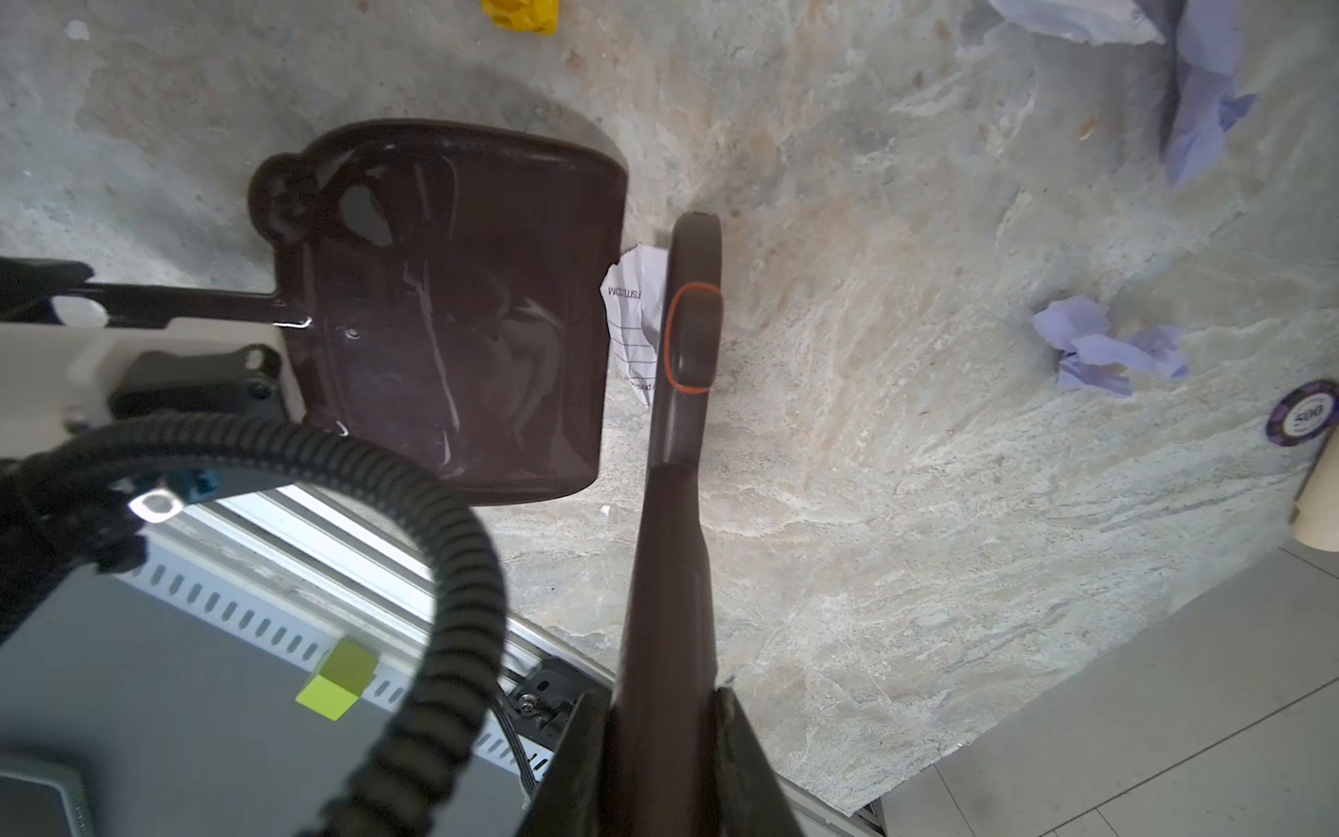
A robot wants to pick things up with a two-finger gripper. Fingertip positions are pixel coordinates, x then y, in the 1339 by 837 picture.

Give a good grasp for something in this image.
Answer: [[316, 642], [375, 684]]

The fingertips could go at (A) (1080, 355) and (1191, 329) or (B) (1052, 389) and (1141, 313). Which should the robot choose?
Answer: B

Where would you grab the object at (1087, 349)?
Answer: [[1091, 386], [1121, 308]]

